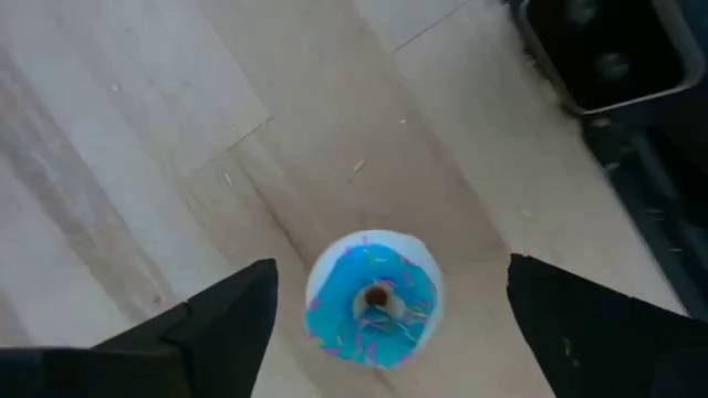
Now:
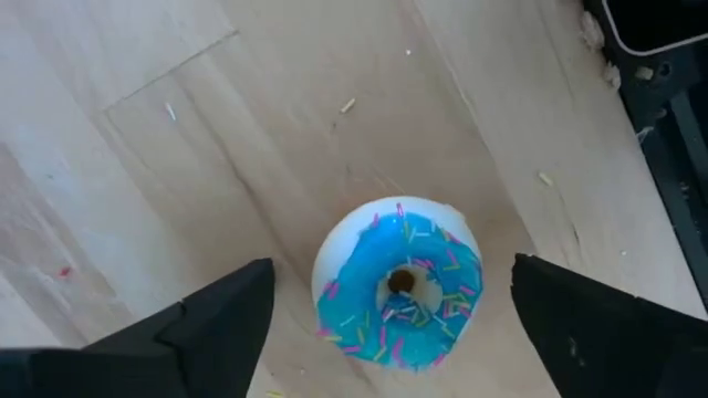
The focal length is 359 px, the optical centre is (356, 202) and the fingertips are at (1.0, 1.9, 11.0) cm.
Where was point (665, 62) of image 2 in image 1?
[617, 113]
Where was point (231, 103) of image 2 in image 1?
[270, 168]
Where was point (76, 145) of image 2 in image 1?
[163, 206]
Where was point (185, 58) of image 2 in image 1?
[237, 139]
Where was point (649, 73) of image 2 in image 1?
[606, 120]
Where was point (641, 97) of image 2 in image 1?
[602, 139]
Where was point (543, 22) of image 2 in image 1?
[510, 91]
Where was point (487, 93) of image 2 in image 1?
[470, 147]
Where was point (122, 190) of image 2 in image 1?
[194, 237]
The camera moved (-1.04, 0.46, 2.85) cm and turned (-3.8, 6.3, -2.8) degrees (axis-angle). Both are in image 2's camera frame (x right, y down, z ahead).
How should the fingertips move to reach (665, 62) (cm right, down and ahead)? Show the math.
In image 1: (617, 113)
Lens distortion: small
With the camera's turn undone = (617, 113) rotated by (3.8, -6.3, 2.8) degrees = (569, 106)
Disparity in x = 569 - 665 = -96 px
Pixels from centre = 569 - 356 = 213 px
Depth = (focal length * move right - pixels from centre * move ahead) / disparity = (359 * (-1.04) - 213 * 2.85) / (-96) = (-373.36 - 607.05) / (-96) = -980.41 / (-96) = 10.2 cm
Right of the camera = (x - centre x) * depth / focal length = (665 - 356) * 10.2 / 359 = 8.8 cm
Down from the camera = (y - centre y) * depth / focal length = (62 - 202) * 10.2 / 359 = -4.0 cm
From the fingertips = (right, down, depth) - fingertips = (8.8, -4.0, 10.2) - (1.0, 1.9, 11.0) = (7.8, -5.9, -0.8) cm
Would closing now pinch that exact spot? no
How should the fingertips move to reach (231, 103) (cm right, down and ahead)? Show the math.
In image 1: (270, 168)
Lens distortion: small
With the camera's turn undone = (270, 168) rotated by (3.8, -6.3, 2.8) degrees = (228, 137)
Disparity in y = 137 - 103 = 34 px
Pixels from centre = 137 - 202 = -65 px
Depth = (focal length * move down - pixels from centre * move ahead) / disparity = (359 * 0.46 - (-65) * 2.85) / 34 = (165.14 - (-185.25)) / 34 = 350.39 / 34 = 10.3 cm
Right of the camera = (x - centre x) * depth / focal length = (231 - 356) * 10.3 / 359 = -3.6 cm
Down from the camera = (y - centre y) * depth / focal length = (103 - 202) * 10.3 / 359 = -2.8 cm
From the fingertips = (right, down, depth) - fingertips = (-3.6, -2.8, 10.3) - (1.0, 1.9, 11.0) = (-4.6, -4.7, -0.7) cm
Would closing now pinch that exact spot? no
